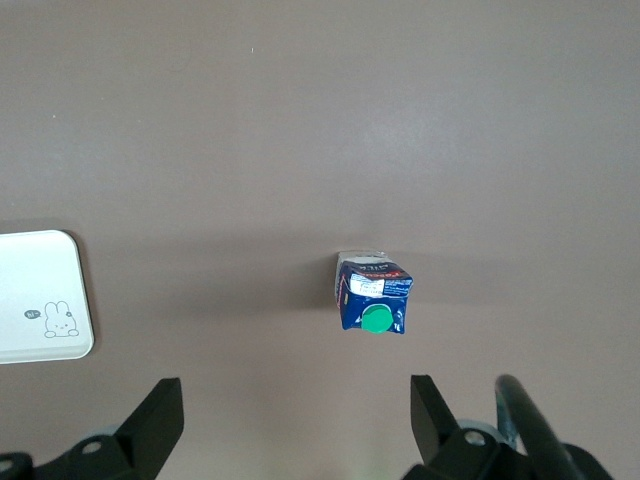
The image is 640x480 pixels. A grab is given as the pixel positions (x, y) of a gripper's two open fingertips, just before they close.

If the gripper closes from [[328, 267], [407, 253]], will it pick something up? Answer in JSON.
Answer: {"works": false, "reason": "slips"}

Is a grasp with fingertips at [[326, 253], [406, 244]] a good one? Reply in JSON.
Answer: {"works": false, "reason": "misses"}

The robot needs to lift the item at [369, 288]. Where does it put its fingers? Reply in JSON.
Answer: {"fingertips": [[336, 296], [413, 304]]}

